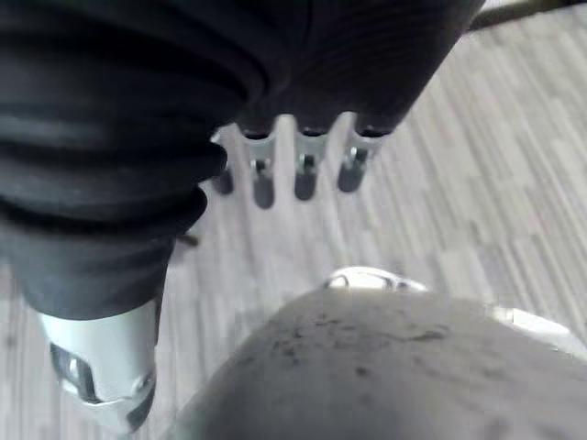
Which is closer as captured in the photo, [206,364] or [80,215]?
[80,215]

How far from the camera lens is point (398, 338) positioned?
0.10m

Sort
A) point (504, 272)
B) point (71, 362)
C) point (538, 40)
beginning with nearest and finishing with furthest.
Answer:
1. point (71, 362)
2. point (504, 272)
3. point (538, 40)

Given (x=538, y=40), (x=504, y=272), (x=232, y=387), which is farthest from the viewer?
(x=538, y=40)

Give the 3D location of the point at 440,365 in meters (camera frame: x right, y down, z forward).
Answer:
(0.045, 0.039, 0.080)

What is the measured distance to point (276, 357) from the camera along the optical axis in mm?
91

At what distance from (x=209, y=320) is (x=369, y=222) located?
0.40m

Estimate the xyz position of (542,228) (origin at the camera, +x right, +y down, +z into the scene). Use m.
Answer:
(0.526, -0.005, 0.562)

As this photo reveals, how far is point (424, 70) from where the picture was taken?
7.8cm

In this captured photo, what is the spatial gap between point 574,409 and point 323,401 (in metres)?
0.08

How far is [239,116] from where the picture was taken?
71 mm

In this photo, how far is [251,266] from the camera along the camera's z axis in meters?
0.61

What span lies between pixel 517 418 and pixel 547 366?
0.139 feet

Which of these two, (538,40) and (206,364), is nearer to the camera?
(206,364)

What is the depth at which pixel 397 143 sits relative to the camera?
0.67 metres

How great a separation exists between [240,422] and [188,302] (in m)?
0.56

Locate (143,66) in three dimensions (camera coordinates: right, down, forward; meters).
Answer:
(-0.021, -0.025, 0.042)

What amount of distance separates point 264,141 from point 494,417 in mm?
128

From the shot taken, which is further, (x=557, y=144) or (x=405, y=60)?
(x=557, y=144)

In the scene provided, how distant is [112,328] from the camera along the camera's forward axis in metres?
0.07

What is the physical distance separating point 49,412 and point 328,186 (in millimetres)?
791

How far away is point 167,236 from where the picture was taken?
0.06 metres

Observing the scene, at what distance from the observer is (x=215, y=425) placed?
6.3 cm
